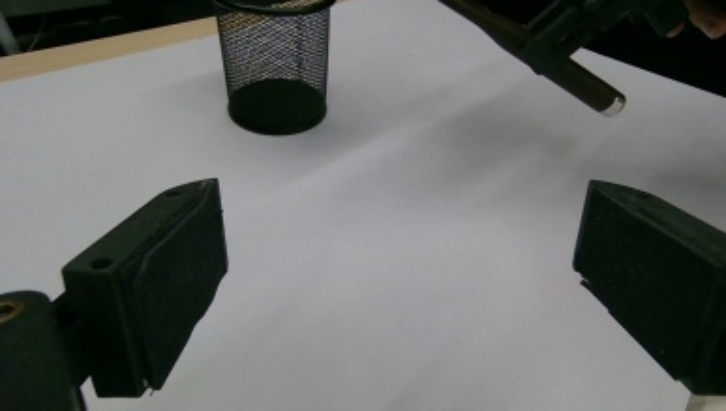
Q1. Does the spot at pixel <713, 0> lie farther from the camera than the spot at pixel <143, 308>? Yes or no?
A1. yes

Q2. How much distance separates the camera from the spot at pixel <152, 106>?
A2. 340 millimeters

Q3. Depth to the spot at pixel <400, 233>, please.
A3. 261 millimeters

Q4. Is it the case that the spot at pixel <363, 149> is closer to the camera than the spot at pixel <513, 340>? Yes or no?
A4. no

Q5. How far from the camera would you say the spot at pixel <346, 301> is?
A5. 223 millimeters

Q6. The spot at pixel <346, 301> to the spot at pixel <152, 106>, how far?
A6. 243 millimeters

